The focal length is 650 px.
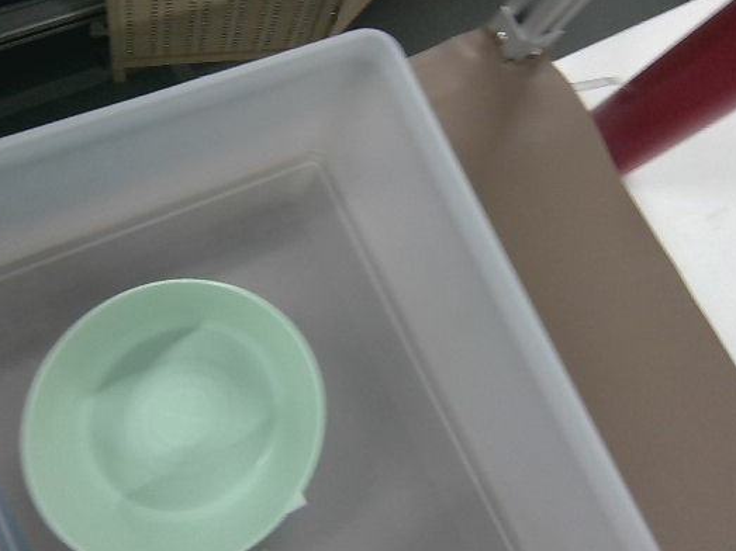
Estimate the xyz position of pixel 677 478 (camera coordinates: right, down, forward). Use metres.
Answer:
(0.185, 0.122, 0.395)

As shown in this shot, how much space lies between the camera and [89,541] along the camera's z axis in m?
0.26

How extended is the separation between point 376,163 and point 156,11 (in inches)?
36.26

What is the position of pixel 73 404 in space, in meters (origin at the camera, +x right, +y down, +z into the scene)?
(-0.135, 0.059, 0.300)

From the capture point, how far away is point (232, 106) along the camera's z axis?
28.2cm

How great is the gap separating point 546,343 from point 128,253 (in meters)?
0.21

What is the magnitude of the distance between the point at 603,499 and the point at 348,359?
0.14 m

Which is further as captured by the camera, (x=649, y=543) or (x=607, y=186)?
(x=607, y=186)

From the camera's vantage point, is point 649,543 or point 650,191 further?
point 650,191

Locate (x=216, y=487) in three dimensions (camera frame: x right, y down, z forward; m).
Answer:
(-0.074, 0.102, 0.318)

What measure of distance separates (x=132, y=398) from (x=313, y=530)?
11.0 cm

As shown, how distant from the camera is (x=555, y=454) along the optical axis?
0.30m

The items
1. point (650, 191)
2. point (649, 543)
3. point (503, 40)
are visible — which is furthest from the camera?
point (650, 191)

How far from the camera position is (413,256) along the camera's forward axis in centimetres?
34.0

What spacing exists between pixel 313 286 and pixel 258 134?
87 millimetres

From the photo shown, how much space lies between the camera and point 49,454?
0.891 feet

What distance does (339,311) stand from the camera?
0.36 m

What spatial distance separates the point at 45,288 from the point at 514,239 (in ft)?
0.86

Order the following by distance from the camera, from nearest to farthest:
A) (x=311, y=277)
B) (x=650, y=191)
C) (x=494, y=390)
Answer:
(x=494, y=390) < (x=311, y=277) < (x=650, y=191)

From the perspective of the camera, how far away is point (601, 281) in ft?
1.36

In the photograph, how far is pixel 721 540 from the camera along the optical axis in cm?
39.3

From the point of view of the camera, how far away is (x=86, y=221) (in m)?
0.32
